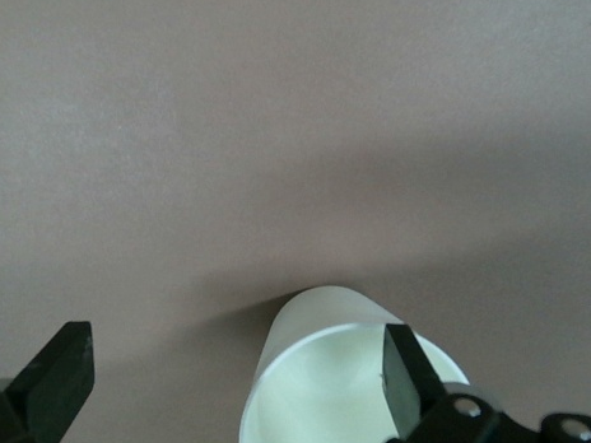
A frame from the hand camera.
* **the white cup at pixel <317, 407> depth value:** 228 millimetres
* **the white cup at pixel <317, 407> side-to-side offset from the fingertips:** Right 33 millimetres
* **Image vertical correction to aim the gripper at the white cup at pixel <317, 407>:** Down
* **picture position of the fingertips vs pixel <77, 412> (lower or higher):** Higher
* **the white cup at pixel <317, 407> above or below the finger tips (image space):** Below
